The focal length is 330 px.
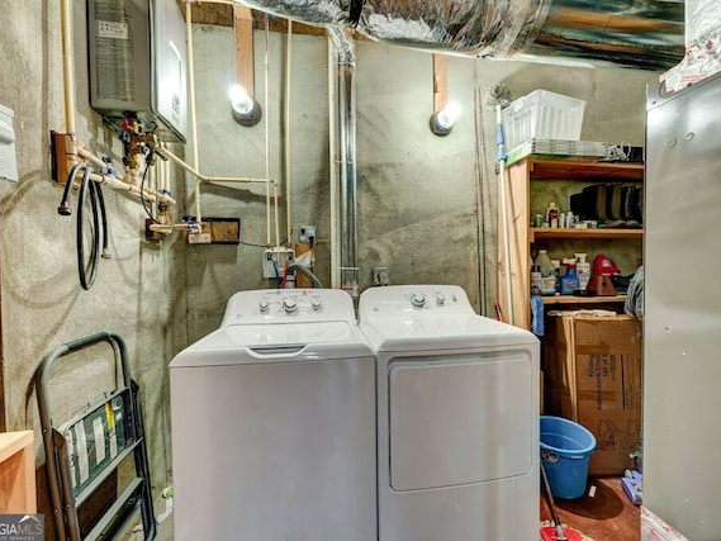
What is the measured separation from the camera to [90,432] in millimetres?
1169

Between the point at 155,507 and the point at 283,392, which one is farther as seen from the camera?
the point at 155,507

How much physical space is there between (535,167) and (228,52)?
2.15 m

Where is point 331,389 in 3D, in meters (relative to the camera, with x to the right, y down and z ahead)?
(-0.11, 0.45, 1.24)

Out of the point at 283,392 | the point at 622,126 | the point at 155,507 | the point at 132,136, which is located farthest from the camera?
the point at 622,126

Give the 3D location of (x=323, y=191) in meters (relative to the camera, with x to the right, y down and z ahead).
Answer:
(-0.24, -0.53, 2.21)

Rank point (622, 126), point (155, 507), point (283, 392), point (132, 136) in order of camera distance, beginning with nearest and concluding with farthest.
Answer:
point (283, 392), point (132, 136), point (155, 507), point (622, 126)

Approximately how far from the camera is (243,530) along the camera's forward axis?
1.21 m

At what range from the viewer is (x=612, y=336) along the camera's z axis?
1956mm

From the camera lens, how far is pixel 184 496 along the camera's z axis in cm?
119

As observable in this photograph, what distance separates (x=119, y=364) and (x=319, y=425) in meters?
0.98

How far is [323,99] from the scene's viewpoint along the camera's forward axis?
2197 mm

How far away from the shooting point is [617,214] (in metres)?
2.22

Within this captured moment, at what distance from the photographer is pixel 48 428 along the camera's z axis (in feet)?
3.22

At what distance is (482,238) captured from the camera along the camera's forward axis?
2.32m

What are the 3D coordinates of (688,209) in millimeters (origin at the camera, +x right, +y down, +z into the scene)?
(825, -153, 796)

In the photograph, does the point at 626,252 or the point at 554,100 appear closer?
the point at 554,100

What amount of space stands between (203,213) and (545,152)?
2152 millimetres

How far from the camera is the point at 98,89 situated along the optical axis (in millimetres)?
1305

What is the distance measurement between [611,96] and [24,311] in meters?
3.51

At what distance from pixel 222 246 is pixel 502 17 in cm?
189

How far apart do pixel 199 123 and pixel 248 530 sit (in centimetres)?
219
